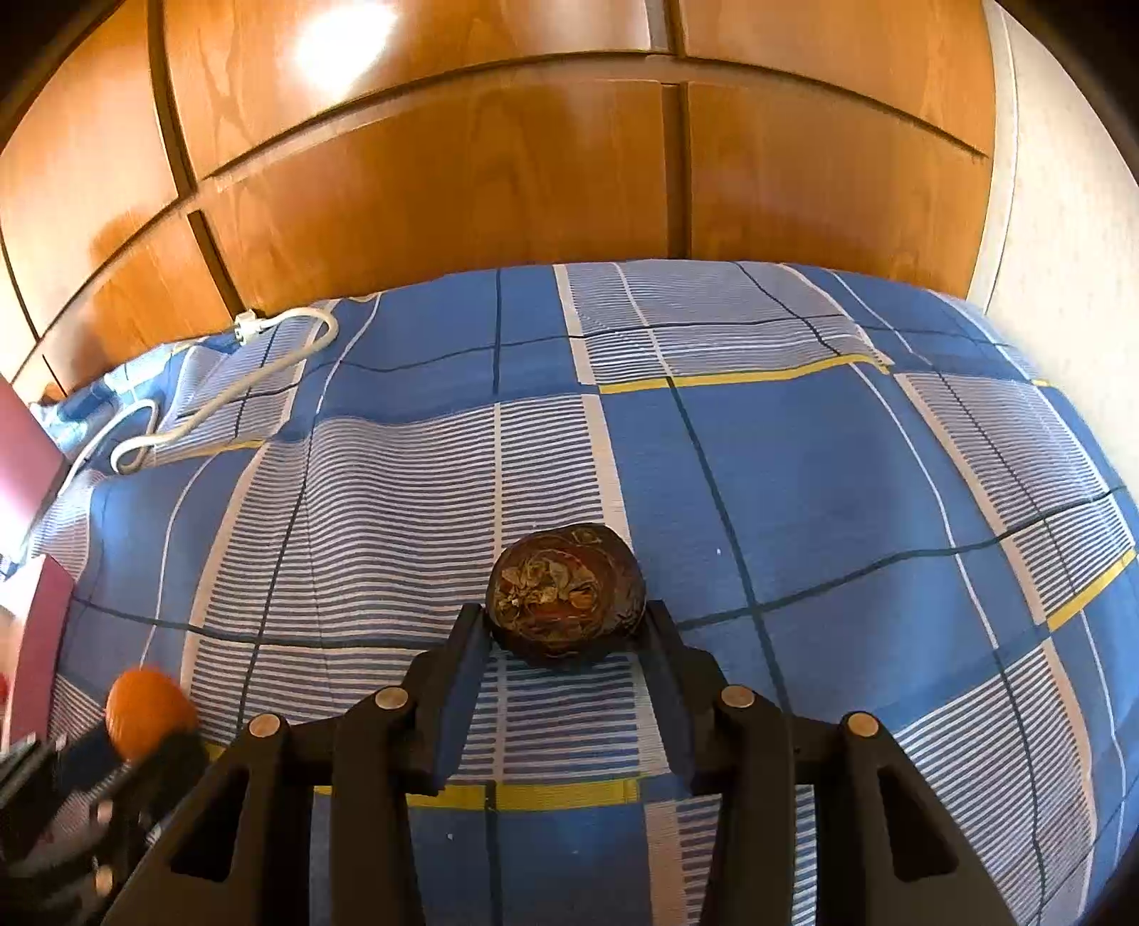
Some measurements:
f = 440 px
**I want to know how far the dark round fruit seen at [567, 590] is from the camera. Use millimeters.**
107 mm

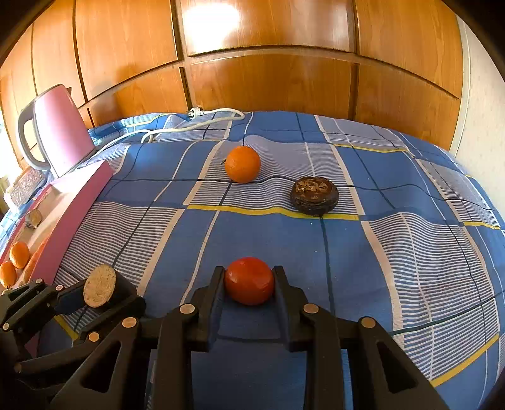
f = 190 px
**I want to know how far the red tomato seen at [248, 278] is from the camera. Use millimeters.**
103 mm

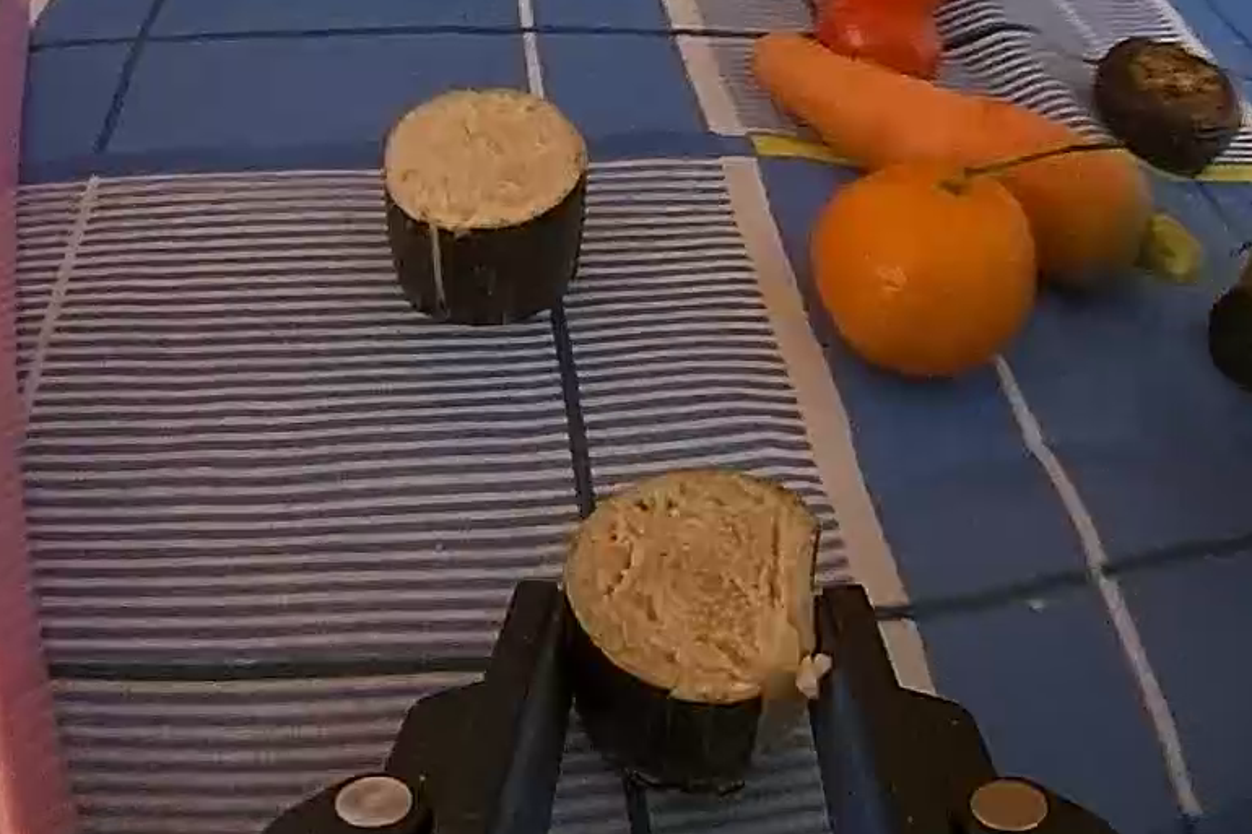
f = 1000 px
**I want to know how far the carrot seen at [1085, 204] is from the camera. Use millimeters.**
183 mm

